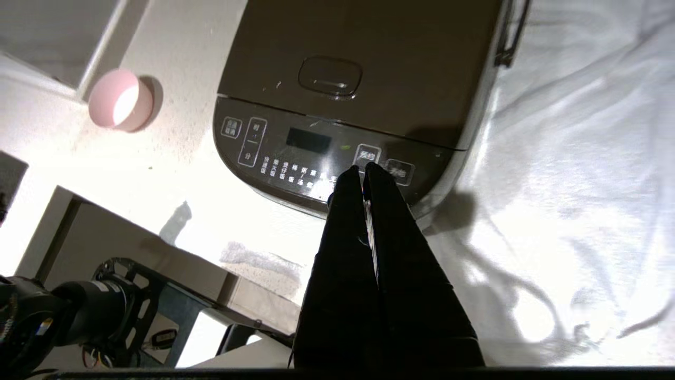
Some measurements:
What distance is the point at column 22, row 30 from the camera at in inches? No need to be exact. Format: JSON -> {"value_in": 22}
Is the distance from the camera to the point at column 565, row 287 greater than the distance to the point at column 199, row 53? Format: JSON -> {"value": false}
Which of the two, the point at column 635, row 104 or the point at column 426, row 133, is further from the camera? Format: JSON -> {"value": "point at column 635, row 104"}
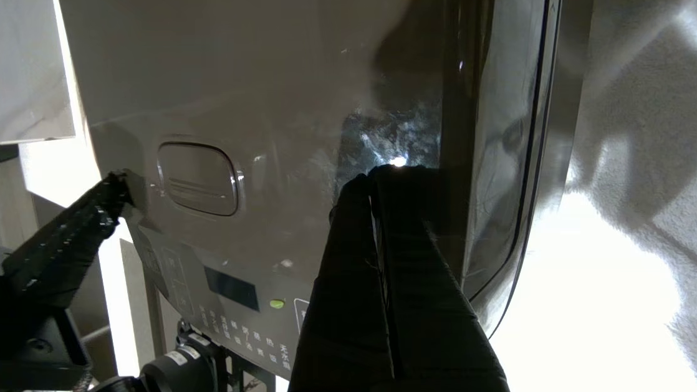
What distance is the point at column 159, row 21 from the camera at in inches? No need to be exact. Format: JSON -> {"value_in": 7}
Is the distance from the camera to the point at column 234, row 11 greater than the distance to the point at column 661, row 250? Format: JSON -> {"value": false}
Which of the two, the point at column 202, row 301 or the point at column 186, row 31, is further from the camera? Format: JSON -> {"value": "point at column 202, row 301"}
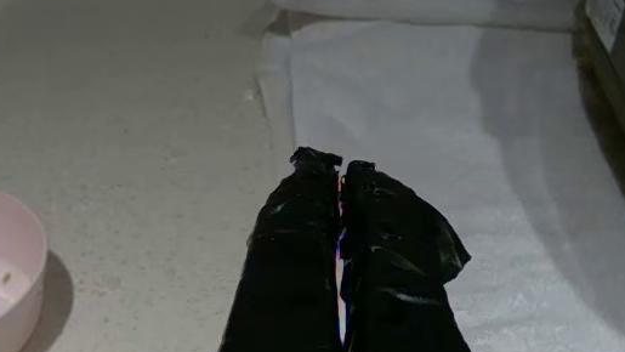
What distance is the point at column 620, row 34 from the camera at in inches? No need to be exact. Format: JSON -> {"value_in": 18}
Is the distance from the camera to the point at column 187, row 170 greater than the distance to the point at column 351, row 38? Format: JSON -> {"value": false}
Which of the two, the point at column 479, row 10 or the point at column 239, row 185, is further from the camera? Format: JSON -> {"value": "point at column 479, row 10"}
